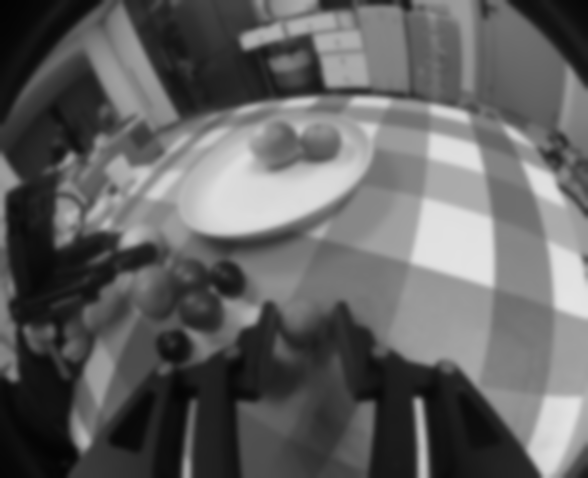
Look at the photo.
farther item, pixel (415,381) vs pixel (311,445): pixel (311,445)
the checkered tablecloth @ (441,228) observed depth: 15 cm
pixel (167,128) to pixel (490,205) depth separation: 242 cm
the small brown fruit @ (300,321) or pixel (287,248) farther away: pixel (287,248)
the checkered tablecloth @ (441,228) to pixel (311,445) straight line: 17 cm
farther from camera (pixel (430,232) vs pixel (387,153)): pixel (387,153)
